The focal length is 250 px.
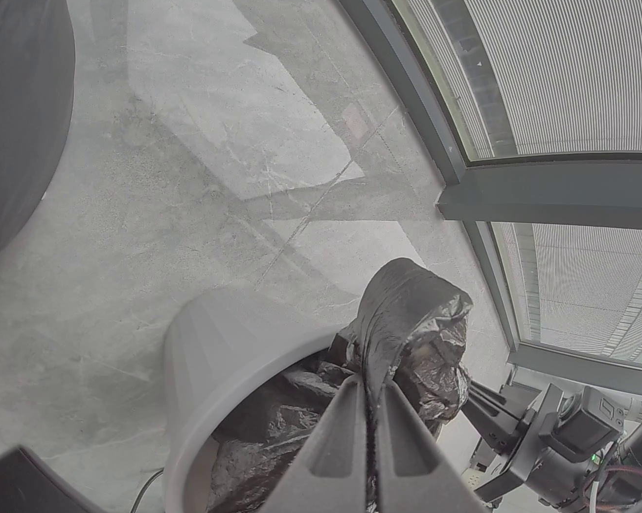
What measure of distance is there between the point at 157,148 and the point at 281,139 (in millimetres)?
170

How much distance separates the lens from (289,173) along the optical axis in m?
0.374

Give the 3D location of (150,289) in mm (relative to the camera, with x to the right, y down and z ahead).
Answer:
(-210, 42, 286)

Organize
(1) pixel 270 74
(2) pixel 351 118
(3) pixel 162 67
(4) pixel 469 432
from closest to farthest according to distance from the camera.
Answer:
(3) pixel 162 67
(1) pixel 270 74
(2) pixel 351 118
(4) pixel 469 432

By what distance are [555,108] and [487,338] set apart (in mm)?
1048

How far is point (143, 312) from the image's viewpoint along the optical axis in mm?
282

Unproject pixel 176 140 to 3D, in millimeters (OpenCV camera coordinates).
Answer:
(-181, -137, 277)

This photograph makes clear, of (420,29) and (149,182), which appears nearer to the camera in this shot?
(149,182)

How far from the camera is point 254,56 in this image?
0.306 m

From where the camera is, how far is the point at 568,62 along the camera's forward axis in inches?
9.58

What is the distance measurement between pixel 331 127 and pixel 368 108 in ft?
0.355

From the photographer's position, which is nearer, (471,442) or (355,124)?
(355,124)

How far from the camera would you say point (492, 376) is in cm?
119.7

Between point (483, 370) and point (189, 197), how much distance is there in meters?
1.398

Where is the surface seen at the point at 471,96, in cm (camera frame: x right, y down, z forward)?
(33.9, -37.6, 45.5)

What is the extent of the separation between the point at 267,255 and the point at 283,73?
0.921 ft

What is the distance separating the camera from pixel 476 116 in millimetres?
489

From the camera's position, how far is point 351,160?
43.9 cm

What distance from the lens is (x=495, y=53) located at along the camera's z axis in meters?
0.335

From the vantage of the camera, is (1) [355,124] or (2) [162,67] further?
(1) [355,124]

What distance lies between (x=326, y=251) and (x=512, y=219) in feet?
1.476

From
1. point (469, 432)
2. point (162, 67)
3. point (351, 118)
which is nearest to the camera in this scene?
point (162, 67)

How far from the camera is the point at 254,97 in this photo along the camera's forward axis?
32.1cm
